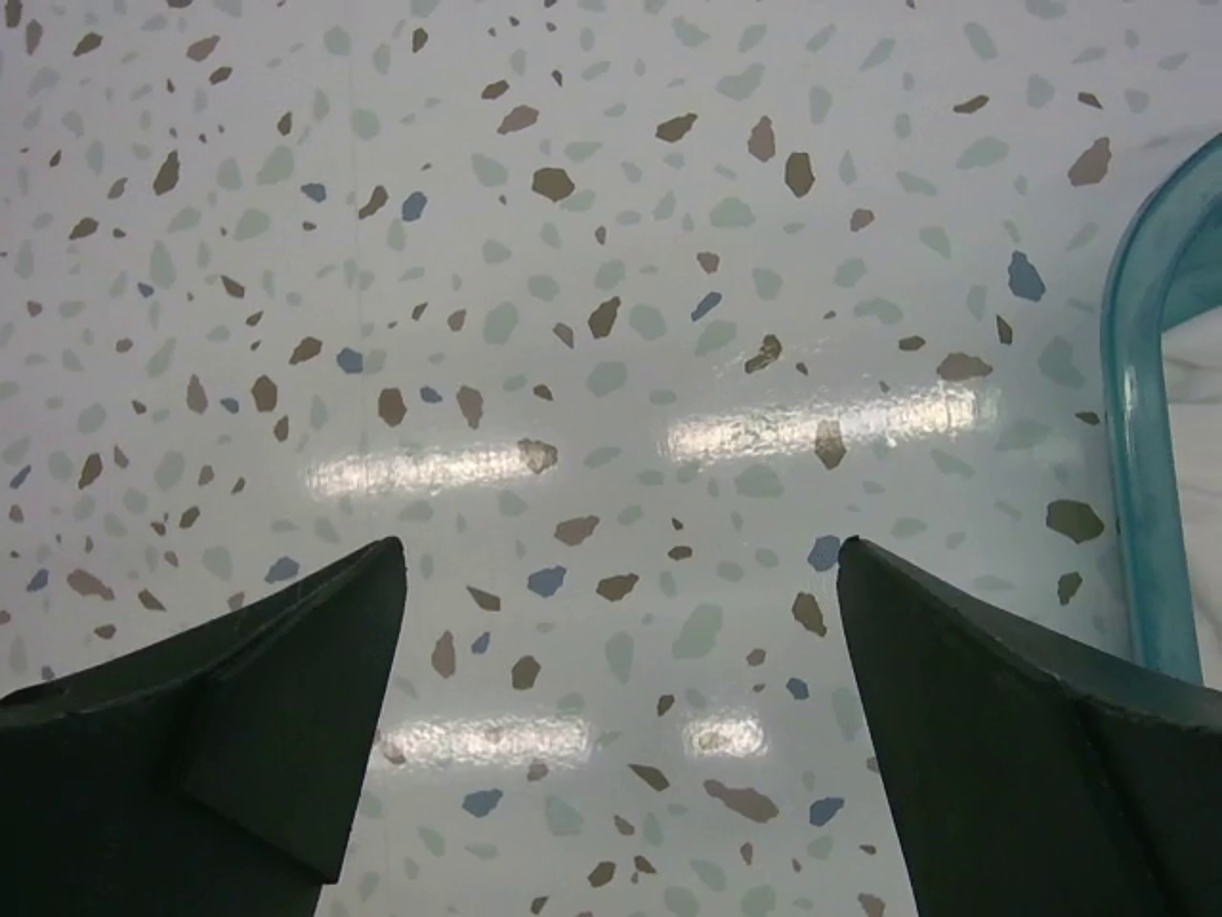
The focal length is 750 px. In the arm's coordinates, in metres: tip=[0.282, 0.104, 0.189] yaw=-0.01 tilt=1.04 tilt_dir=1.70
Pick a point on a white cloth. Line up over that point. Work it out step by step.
White cloth: pixel (1190, 344)
Spot straight below the gripper: (720, 570)
Error right in the image: about 0.178 m
Error up in the image: about 0.083 m
Image right, in the arm's axes = (cos(yaw), sin(yaw)) = (cos(-0.01), sin(-0.01)) = (1.000, -0.010)
Image up, in the arm's axes = (-sin(yaw), cos(yaw)) = (0.010, 1.000)
Move = error right * image right + error up * image up = 0.178 * (1.000, -0.010) + 0.083 * (0.010, 1.000) = (0.179, 0.081) m
Target = tip + move = (0.282, 0.104) + (0.179, 0.081) = (0.461, 0.185) m
Length of the move = sqrt(0.179^2 + 0.081^2) = 0.196 m
Already lined up (within 0.02 m)? 0.196 >= 0.02, so no
